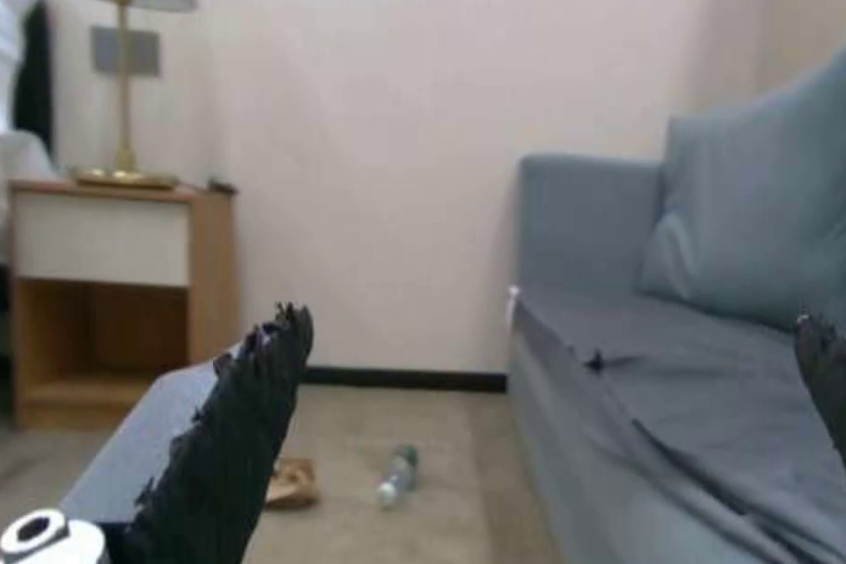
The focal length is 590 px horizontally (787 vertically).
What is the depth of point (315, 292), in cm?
180.7
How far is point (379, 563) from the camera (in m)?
1.04
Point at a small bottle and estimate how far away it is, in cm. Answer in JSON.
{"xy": [402, 478], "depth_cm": 126.0}
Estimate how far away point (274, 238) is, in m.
1.77
